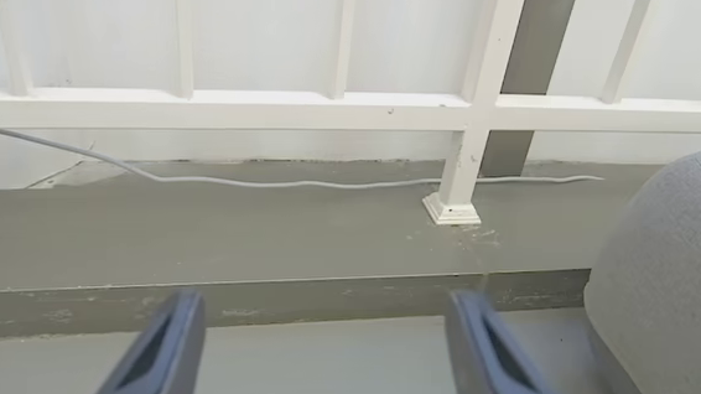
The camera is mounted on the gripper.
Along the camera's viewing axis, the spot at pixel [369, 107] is 31.5 inches out.
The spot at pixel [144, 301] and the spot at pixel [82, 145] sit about 13.6 inches from each other.
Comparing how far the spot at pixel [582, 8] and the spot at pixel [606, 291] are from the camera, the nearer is the spot at pixel [606, 291].
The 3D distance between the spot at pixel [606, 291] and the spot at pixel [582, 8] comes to 22.4 inches.
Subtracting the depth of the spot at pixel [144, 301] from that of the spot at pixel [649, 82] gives 17.1 inches.
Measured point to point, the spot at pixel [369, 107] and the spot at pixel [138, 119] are 11.4 inches apart.
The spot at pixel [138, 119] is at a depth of 29.1 inches.
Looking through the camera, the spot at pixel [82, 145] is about 36.8 inches away.
